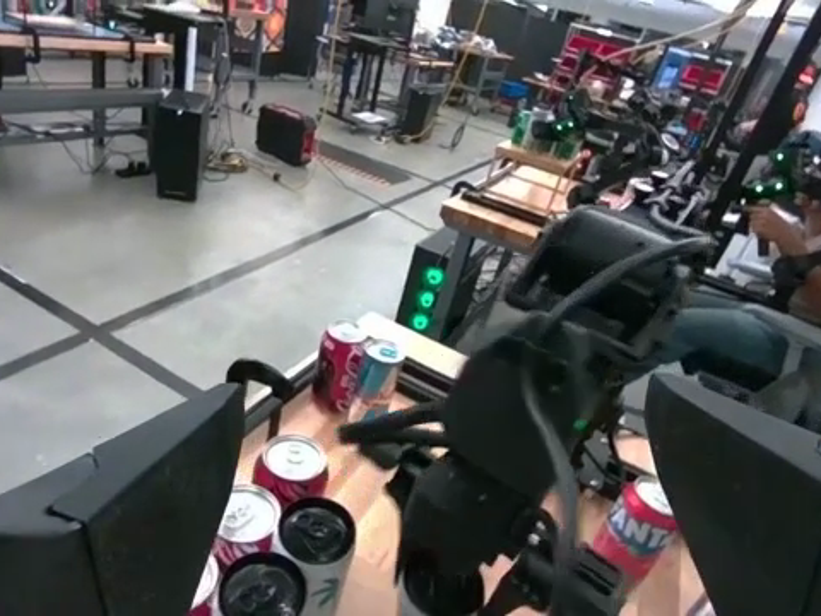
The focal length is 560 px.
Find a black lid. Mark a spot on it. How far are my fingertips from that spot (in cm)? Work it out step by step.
Where the fingertips would meet: pixel (429, 409), depth: about 11.0 cm
Black lid: pixel (315, 522), depth: about 38.4 cm
Forward = object depth - fingertip depth = 38.4 - 11.0 = 27.4 cm
Right of the fingertips: about -5.4 cm
Down from the fingertips: about 12.7 cm
Straight-line distance = sqrt(forward^2 + right^2 + down^2) = sqrt(27.4^2 + (-5.4)^2 + 12.7^2) = 30.7 cm
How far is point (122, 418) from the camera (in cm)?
185.3
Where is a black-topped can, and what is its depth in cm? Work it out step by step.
Location: (262, 584)
Edge pixels: (221, 584), (305, 584)
Size in pixels = 305 - 221 = 84 px
True size: about 5.1 cm
Depth = focal length * true size / size in pixels = 560 * 5.1 / 84 = 34.0 cm
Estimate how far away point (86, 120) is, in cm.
360.2
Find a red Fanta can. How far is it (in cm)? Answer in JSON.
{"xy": [635, 536], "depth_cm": 59.9}
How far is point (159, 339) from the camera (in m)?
2.283
